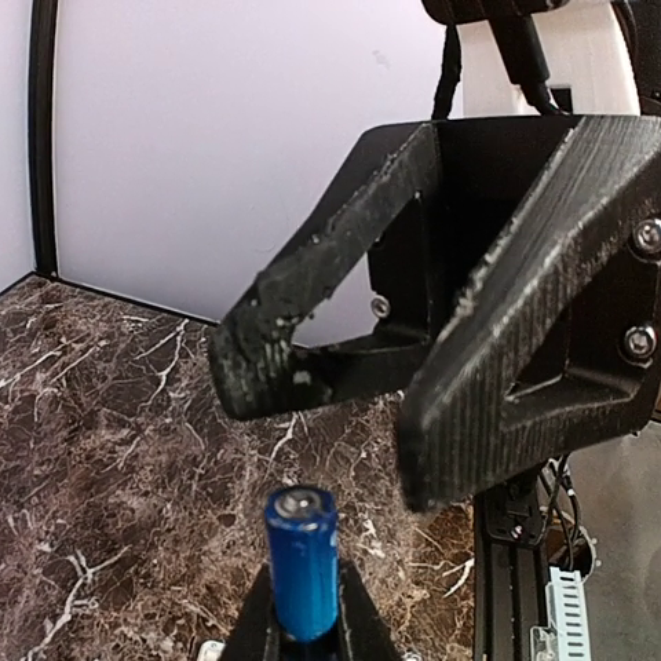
how much further does the gripper need to advance to be level with the small screw near (x=649, y=233)
0.7 centimetres
Left or right: where is the small screw near (x=649, y=233) relative to the jaws?
right
move needed by the fingertips to reach the blue battery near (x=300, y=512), gripper frame
left by 0.2 centimetres, up by 3.9 centimetres, back by 1.6 centimetres
